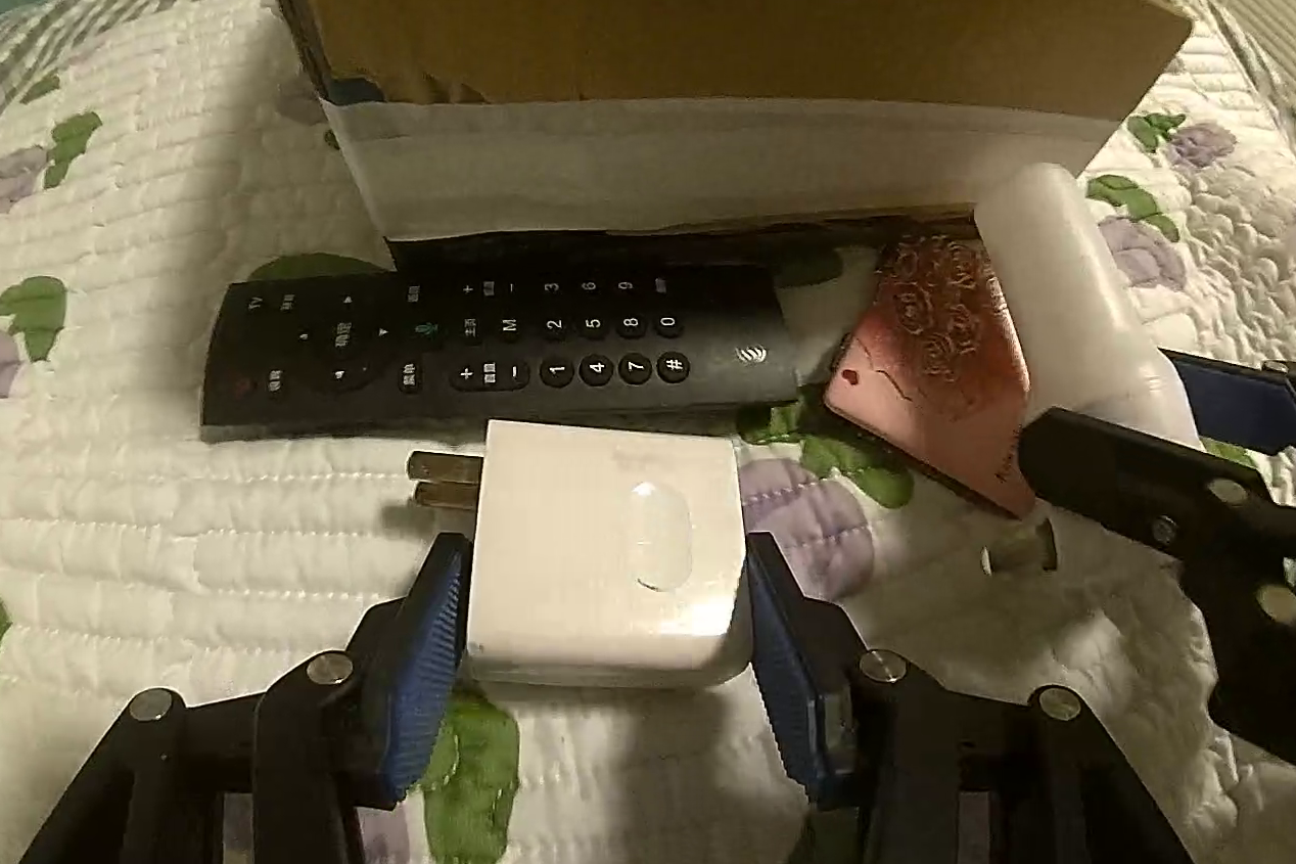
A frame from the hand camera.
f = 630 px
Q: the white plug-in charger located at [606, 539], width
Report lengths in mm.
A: 49 mm.
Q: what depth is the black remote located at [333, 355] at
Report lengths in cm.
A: 14.2 cm.
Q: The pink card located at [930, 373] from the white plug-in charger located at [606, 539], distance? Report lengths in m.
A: 0.097 m.
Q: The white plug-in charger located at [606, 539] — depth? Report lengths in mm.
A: 112 mm.
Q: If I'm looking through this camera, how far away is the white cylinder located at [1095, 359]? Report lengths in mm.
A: 102 mm.
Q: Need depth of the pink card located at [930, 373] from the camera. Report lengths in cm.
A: 14.8 cm.
